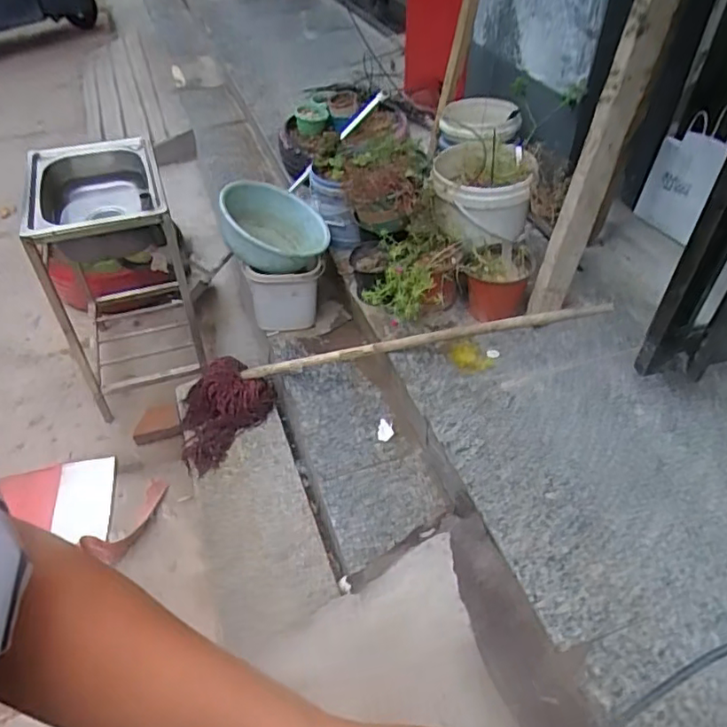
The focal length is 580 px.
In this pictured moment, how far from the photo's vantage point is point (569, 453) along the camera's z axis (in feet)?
4.379

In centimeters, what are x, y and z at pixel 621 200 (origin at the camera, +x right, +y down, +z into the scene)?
(77.9, -49.0, 175.3)

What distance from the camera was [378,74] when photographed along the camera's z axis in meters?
2.185

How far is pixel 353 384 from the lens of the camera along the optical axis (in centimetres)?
174.9

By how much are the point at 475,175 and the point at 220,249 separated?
51.99 inches

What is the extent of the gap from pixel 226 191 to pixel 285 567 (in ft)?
3.409

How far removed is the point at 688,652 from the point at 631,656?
100 millimetres

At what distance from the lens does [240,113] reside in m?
2.524

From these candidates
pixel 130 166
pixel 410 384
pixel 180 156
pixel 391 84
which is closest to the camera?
pixel 410 384

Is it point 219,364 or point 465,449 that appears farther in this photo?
point 219,364

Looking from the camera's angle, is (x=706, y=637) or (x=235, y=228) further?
(x=235, y=228)

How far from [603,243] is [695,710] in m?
1.233

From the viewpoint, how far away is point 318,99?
1.969 metres

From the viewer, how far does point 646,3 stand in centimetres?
110.6

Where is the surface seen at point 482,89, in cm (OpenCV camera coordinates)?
(35.5, -81.7, 173.3)

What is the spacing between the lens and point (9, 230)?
97.52 inches

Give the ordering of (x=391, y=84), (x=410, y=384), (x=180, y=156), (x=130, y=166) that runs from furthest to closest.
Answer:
1. (x=180, y=156)
2. (x=391, y=84)
3. (x=130, y=166)
4. (x=410, y=384)

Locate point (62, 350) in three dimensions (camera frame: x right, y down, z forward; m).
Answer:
(-1.071, -0.046, 2.069)

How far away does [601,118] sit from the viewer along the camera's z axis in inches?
49.22

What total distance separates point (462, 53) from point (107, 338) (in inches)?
58.32

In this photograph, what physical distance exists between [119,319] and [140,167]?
654 mm

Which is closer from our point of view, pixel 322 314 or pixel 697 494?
pixel 697 494

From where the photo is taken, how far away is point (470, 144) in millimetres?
1520
